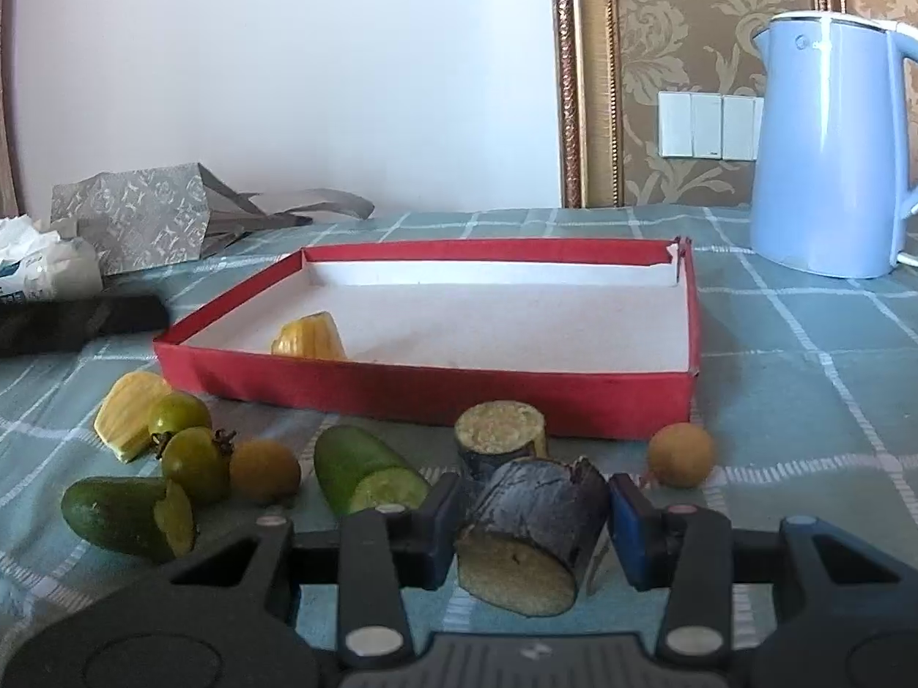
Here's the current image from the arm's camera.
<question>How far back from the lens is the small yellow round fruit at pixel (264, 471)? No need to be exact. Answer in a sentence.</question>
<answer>The estimated depth of the small yellow round fruit at pixel (264, 471) from the camera is 20 centimetres.</answer>
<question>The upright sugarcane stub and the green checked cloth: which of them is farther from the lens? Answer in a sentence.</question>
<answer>As for the upright sugarcane stub and the green checked cloth, the farther away is the green checked cloth.</answer>
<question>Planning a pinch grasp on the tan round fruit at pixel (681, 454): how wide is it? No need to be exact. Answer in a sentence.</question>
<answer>The estimated width of the tan round fruit at pixel (681, 454) is 3 centimetres.</answer>
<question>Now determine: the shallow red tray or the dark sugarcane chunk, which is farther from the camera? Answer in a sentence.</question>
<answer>Measured from the camera, the farther of the shallow red tray and the dark sugarcane chunk is the shallow red tray.</answer>
